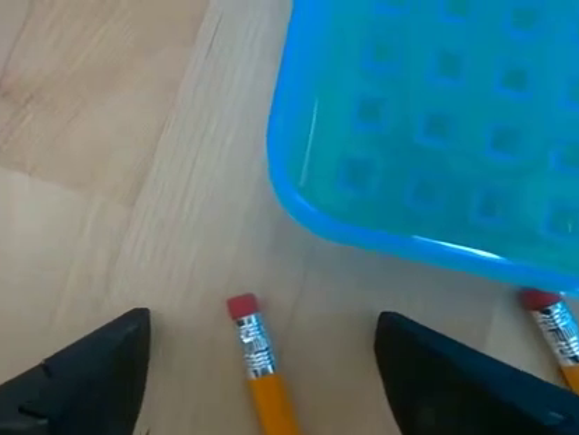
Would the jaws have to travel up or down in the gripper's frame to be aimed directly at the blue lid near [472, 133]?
up
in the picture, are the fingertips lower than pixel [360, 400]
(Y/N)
N
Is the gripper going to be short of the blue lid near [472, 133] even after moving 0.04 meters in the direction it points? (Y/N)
N
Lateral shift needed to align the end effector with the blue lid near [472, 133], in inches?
right 2.0 inches
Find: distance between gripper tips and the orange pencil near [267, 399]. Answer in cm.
1.5 centimeters
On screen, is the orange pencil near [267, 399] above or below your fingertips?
below
